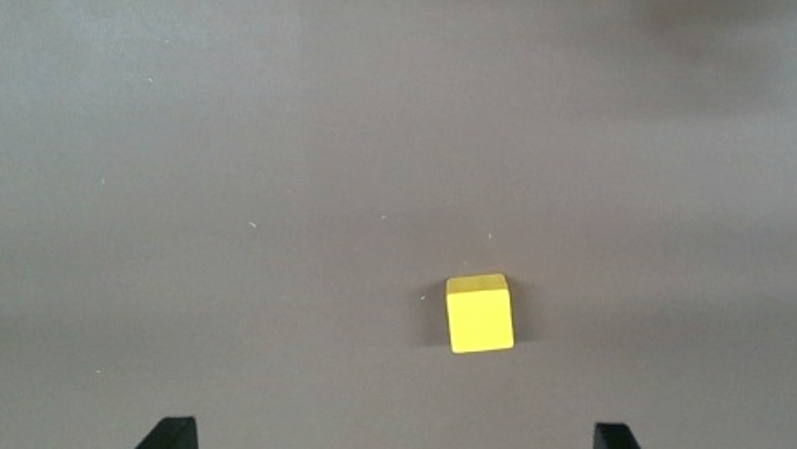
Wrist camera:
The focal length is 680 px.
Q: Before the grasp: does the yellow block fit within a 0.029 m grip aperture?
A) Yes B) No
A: B
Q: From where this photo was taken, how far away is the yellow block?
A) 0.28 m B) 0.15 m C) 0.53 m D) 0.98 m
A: C
